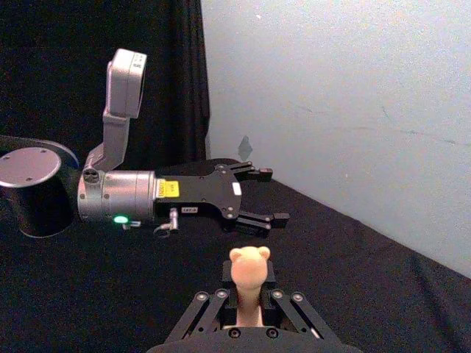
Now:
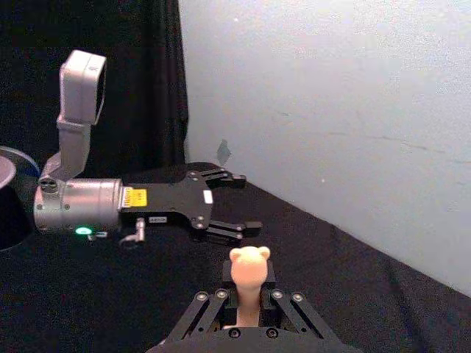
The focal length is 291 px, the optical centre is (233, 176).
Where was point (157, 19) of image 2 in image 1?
[180, 17]
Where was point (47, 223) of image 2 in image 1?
[89, 212]
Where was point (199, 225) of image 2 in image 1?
[230, 215]
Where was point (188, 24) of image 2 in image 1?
[210, 22]
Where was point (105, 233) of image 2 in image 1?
[139, 223]
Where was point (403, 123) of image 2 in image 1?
[431, 117]
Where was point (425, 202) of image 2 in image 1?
[454, 197]
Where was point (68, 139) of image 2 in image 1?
[111, 132]
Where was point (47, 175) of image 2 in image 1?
[90, 166]
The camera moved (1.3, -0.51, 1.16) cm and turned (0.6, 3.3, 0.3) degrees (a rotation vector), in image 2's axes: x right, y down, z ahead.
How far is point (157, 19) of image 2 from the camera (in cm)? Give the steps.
In image 1: (180, 17)
Lens distortion: small
Corrected for the turn = (180, 17) rotated by (-0.6, -3.3, -0.3) degrees = (162, 19)
Disparity in x = 162 - 157 = 5 px, too small to triangulate
Depth: about 83.0 cm
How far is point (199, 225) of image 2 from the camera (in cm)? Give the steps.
In image 1: (230, 215)
Lens distortion: small
Corrected for the turn = (230, 215) rotated by (-0.6, -3.3, -0.3) degrees = (213, 218)
Disparity in x = 213 - 199 = 14 px
Pixels from centre = 213 - 233 = -20 px
Depth = (focal length * move right - pixels from centre * move ahead) / disparity = (291 * 1.3 - (-20) * 1.16) / 14 = (378.3 - (-23.2)) / 14 = 401.5 / 14 = 28.7 cm
